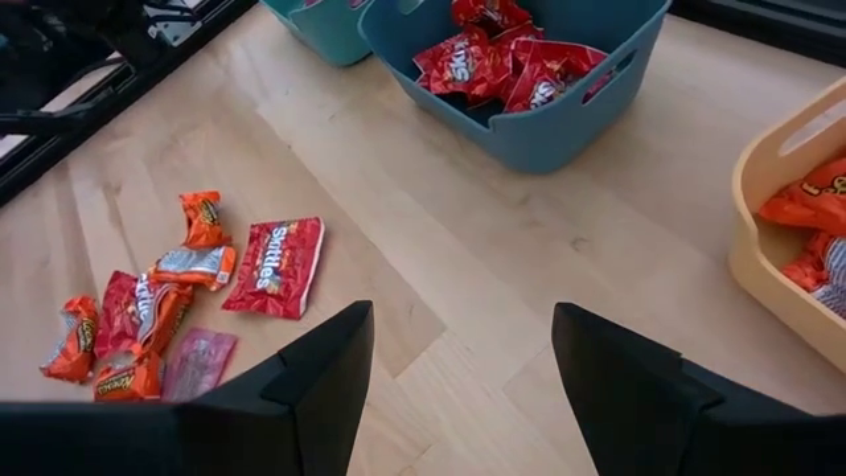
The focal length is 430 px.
<question>To place a caption next to the red candy packet seen at (278, 269) inside the gap between the red candy packet seen at (278, 269) and the gripper, should it sit to the right or left of the red candy packet seen at (278, 269)?</question>
<answer>Right.</answer>
<question>If the gripper is at the image centre, which way, left or right, must it move in the image to reach the pinkish-mauve packet seen at (194, 369)?</question>
<answer>Left.</answer>
<question>If the red candy packet seen at (278, 269) were in the middle of the frame, which direction, right or left, would the camera turn to put the orange candy seen at (69, 365) there instead?</question>
<answer>Left.</answer>
<question>Which side of the frame should the arm head for if it wants to touch the yellow bin seen at (759, 275): left or right?</question>
<answer>Right.</answer>
<question>Moving sideways, through which edge could the yellow bin seen at (759, 275) leave the frame only after the longer trip: left or right?</question>
<answer>Left.</answer>
